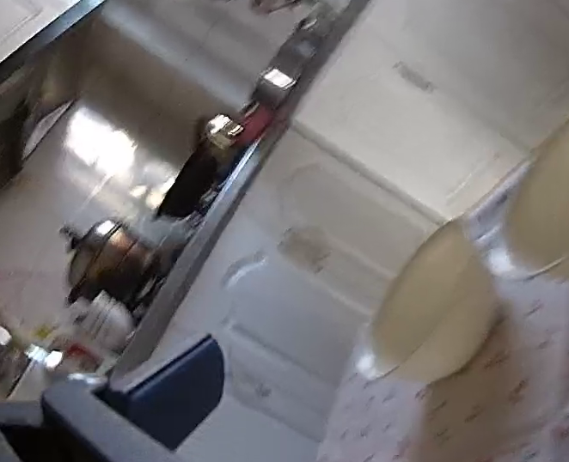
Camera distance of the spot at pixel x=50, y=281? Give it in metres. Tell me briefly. From where the picture was taken, the spot at pixel x=50, y=281 is about 1.760 m away.
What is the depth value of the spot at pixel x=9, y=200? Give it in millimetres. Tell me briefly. From the lens, the spot at pixel x=9, y=200 is about 1852 mm away.
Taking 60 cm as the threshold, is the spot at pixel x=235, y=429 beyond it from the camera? Yep
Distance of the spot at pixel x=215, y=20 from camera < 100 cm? Nope
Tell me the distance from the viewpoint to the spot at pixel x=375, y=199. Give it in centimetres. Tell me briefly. The range from the camera to the spot at pixel x=375, y=199 is 182.0 cm.
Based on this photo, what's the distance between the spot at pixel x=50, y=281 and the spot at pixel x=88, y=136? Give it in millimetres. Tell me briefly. Going straight from the spot at pixel x=50, y=281 to the spot at pixel x=88, y=136 covers 565 mm.
